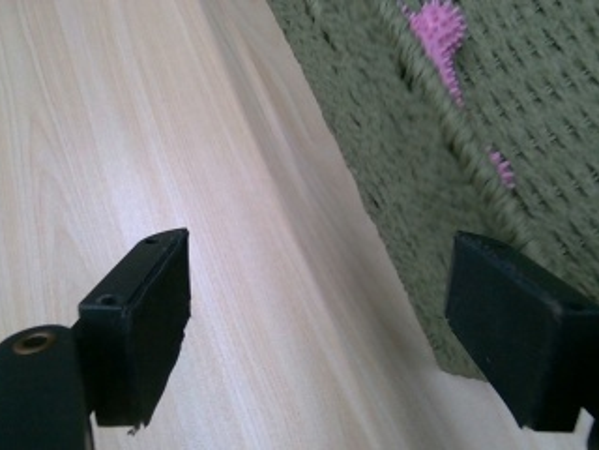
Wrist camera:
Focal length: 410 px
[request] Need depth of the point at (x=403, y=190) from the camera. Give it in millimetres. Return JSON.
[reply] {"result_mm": 152}
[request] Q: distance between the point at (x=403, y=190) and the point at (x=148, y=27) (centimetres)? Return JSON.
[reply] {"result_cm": 22.1}
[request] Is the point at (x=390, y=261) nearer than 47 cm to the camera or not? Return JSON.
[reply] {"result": true}
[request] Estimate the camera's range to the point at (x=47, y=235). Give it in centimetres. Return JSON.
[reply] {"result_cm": 23.7}
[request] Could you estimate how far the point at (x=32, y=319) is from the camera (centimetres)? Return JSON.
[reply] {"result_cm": 22.4}
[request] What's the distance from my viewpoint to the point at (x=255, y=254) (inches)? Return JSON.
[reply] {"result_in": 8.7}
